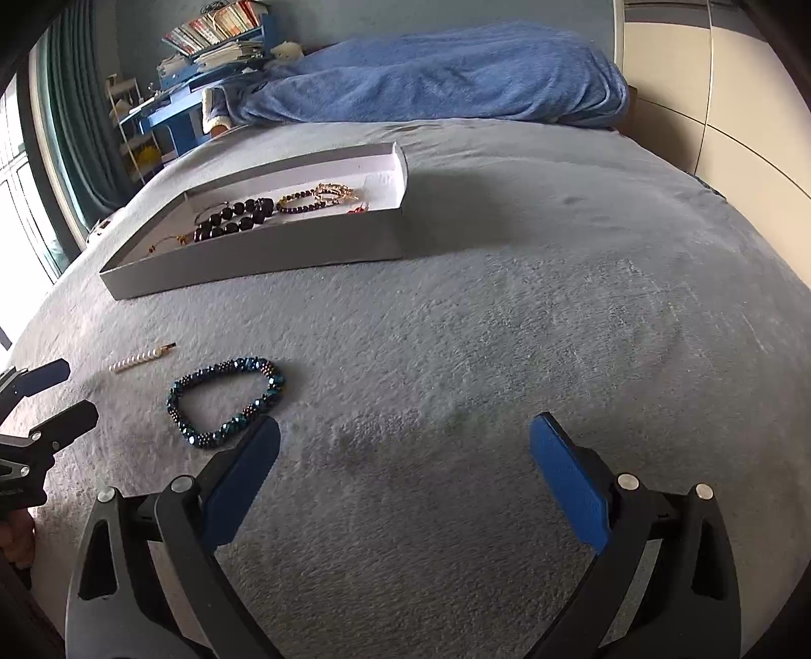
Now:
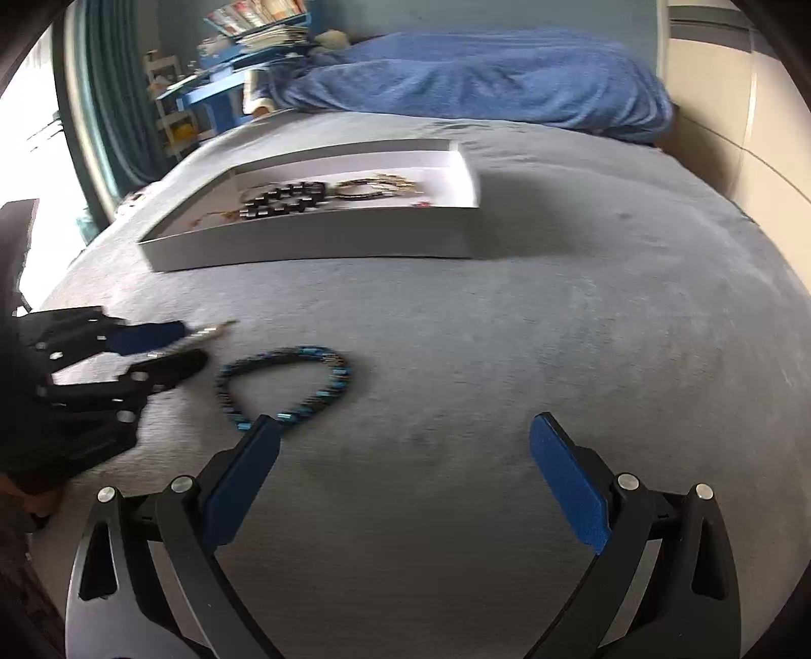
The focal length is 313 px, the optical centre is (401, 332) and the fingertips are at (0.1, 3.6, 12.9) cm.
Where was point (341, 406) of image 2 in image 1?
[275, 413]
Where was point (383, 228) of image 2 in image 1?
[320, 238]
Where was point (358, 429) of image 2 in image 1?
[291, 434]
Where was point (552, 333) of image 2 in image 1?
[486, 325]
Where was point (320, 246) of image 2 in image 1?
[263, 261]
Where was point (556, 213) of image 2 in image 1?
[498, 204]
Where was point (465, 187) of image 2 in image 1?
[398, 189]
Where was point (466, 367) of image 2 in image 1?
[393, 366]
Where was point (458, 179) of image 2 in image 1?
[397, 181]
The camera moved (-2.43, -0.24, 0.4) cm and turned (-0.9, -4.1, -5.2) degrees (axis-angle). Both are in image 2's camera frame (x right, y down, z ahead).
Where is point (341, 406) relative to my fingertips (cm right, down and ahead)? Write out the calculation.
Match in image 1: (275, 413)
Lens distortion: too large to triangulate
Depth ≈ 13.1 cm
Right of the camera = (x − centre x) × depth / focal length = (341 − 401) × 13.1 / 313 = -2.5 cm
Down from the camera = (y − centre y) × depth / focal length = (406 − 332) × 13.1 / 313 = 3.1 cm
From the fingertips = (right, down, depth) − fingertips = (-2.5, 3.1, 13.1) − (0.1, 3.6, 12.9) = (-2.6, -0.5, 0.2) cm
If I closed now, would that point be between the fingertips? maybe
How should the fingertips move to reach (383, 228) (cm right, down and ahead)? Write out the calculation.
Match in image 1: (320, 238)
Lens distortion: too large to triangulate
Depth ≈ 18.7 cm
Right of the camera ≈ -1.1 cm
Down from the camera ≈ -6.5 cm
From the fingertips = (right, down, depth) − fingertips = (-1.1, -6.5, 18.7) − (0.1, 3.6, 12.9) = (-1.2, -10.1, 5.8) cm
If I closed now, would that point be between the fingertips? no
